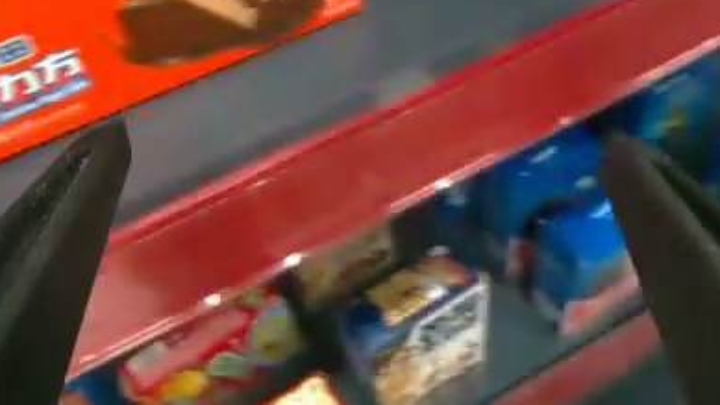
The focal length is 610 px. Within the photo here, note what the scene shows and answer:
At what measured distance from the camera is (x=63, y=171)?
0.102 metres

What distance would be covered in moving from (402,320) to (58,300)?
1.168 feet

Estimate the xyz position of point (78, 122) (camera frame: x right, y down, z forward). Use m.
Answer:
(-0.108, -0.031, 0.226)

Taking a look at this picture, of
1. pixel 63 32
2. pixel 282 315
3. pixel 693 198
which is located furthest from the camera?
pixel 282 315

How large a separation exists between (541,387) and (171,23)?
1.510 feet

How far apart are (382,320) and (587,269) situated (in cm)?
17.8

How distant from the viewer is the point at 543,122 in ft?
0.773

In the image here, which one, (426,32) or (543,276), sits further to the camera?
(543,276)

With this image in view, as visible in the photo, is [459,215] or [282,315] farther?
[459,215]

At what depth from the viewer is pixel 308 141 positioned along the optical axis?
0.211 metres

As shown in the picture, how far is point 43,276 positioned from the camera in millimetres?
84

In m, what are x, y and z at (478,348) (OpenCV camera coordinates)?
(0.097, 0.120, 0.514)

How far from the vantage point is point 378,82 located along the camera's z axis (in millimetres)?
229

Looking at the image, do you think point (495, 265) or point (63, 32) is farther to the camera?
point (495, 265)

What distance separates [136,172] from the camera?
0.212 metres

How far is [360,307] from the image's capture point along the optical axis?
1.443 feet

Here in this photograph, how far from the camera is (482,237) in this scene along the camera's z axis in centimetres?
61.3

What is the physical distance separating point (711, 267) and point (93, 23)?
7.76 inches

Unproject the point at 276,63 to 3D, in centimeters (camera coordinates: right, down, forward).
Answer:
(-3.3, -5.5, 24.0)

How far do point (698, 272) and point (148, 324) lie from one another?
6.59 inches

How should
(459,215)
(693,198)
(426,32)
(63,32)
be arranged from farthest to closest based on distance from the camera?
1. (459,215)
2. (426,32)
3. (63,32)
4. (693,198)

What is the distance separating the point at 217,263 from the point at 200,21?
91 millimetres

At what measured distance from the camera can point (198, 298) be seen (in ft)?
0.686
